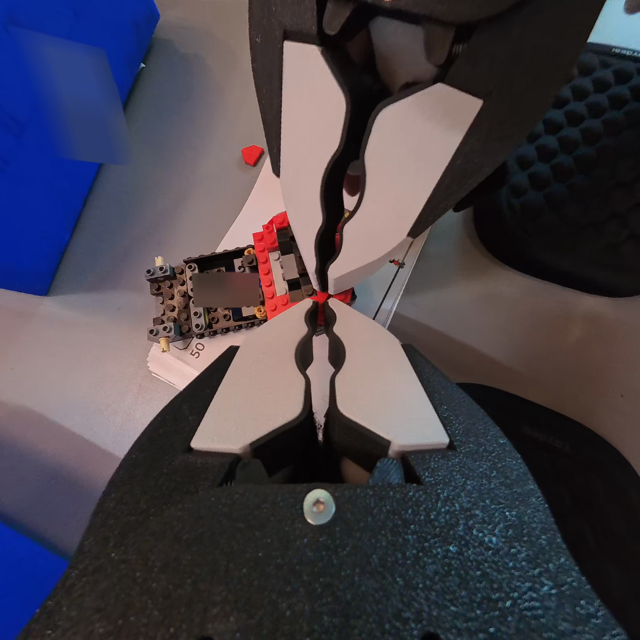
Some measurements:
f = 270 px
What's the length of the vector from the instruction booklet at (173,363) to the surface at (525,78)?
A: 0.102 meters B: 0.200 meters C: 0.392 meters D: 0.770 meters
B
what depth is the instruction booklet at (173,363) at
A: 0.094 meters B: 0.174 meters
B
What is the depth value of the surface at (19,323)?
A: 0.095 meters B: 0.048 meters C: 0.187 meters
C
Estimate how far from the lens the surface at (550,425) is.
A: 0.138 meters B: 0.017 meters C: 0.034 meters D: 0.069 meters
A
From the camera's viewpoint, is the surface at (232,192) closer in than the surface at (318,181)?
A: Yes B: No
B
